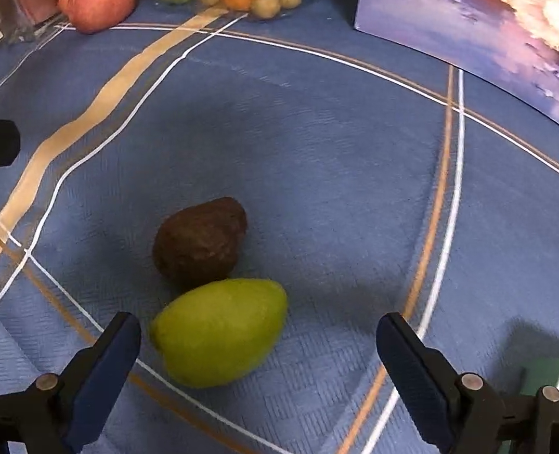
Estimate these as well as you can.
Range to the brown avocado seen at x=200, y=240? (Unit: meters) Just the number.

0.117

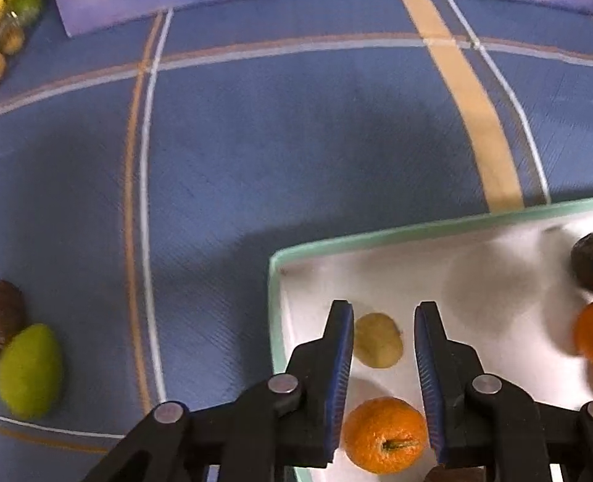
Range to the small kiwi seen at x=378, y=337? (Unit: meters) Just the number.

0.160

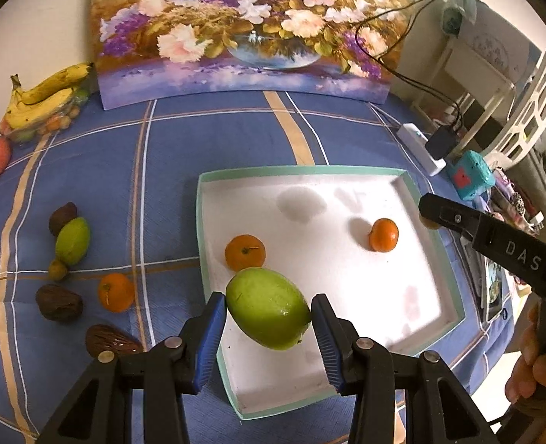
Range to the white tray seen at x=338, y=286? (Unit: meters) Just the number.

0.224

